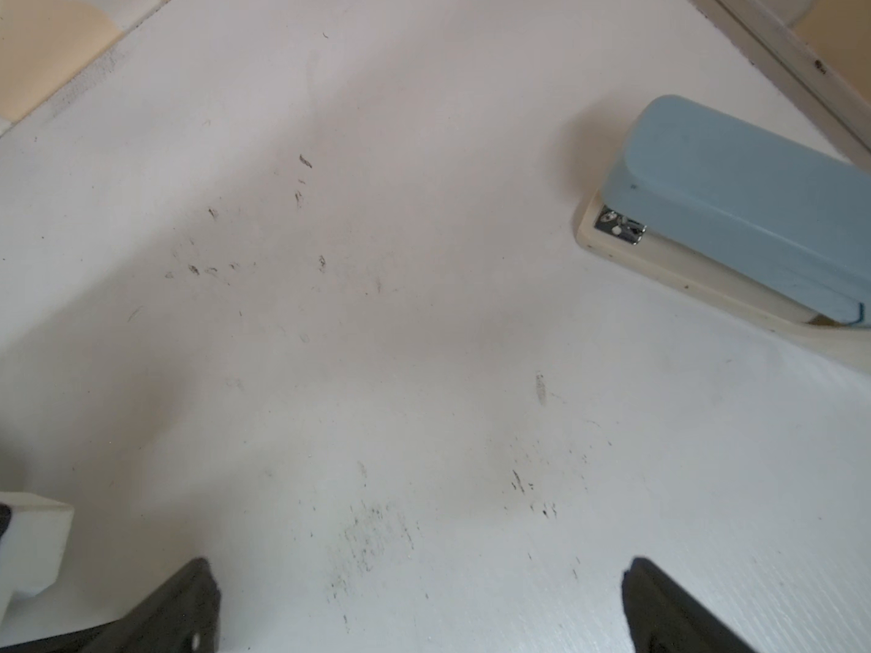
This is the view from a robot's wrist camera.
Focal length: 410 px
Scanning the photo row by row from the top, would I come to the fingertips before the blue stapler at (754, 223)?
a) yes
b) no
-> b)
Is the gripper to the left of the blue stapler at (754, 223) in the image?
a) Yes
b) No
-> a)
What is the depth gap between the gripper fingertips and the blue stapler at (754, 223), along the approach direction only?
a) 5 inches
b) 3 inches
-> b)
